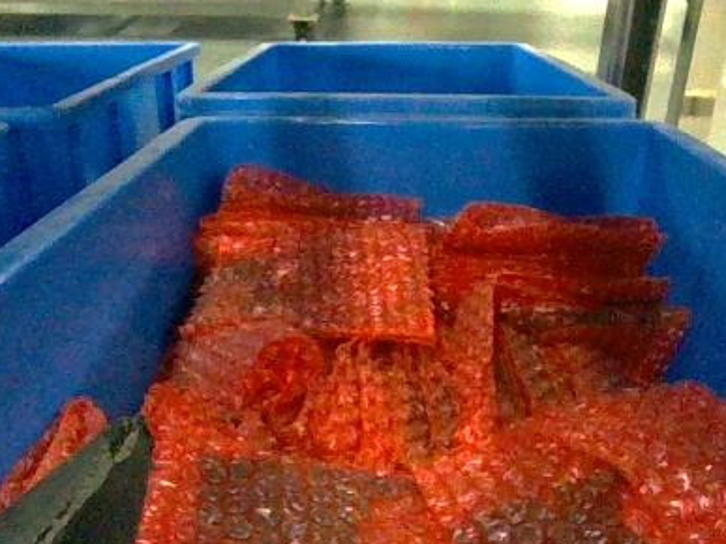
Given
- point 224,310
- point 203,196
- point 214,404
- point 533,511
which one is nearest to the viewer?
point 533,511

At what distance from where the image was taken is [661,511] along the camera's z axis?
254 millimetres

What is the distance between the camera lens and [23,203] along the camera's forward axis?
576mm

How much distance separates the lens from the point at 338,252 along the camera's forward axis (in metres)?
0.463

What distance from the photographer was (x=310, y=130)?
1.799 feet

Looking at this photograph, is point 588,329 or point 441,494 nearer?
point 441,494

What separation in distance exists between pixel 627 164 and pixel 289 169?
25.0 cm

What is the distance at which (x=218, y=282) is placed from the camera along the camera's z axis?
1.479 feet

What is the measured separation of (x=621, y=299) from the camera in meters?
0.458

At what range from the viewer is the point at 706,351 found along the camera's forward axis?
41.7 cm

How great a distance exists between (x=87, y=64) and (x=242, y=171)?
602mm

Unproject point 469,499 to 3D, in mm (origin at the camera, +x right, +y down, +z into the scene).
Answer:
(39, 83, 273)

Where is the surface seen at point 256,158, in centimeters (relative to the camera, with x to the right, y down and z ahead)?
(-7.8, -8.3, 55.4)

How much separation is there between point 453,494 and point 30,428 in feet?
0.531

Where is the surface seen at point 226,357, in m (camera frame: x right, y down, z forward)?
(-0.065, 0.040, 0.358)

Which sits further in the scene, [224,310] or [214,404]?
[224,310]

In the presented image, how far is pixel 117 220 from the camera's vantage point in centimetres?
37.7

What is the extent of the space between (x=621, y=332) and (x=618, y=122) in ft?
0.604

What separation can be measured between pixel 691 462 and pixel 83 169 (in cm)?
53.1

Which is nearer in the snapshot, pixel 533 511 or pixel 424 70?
pixel 533 511

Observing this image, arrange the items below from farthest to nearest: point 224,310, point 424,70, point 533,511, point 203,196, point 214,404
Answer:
point 424,70
point 203,196
point 224,310
point 214,404
point 533,511

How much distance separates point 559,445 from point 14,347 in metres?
0.209

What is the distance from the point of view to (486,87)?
0.995 meters
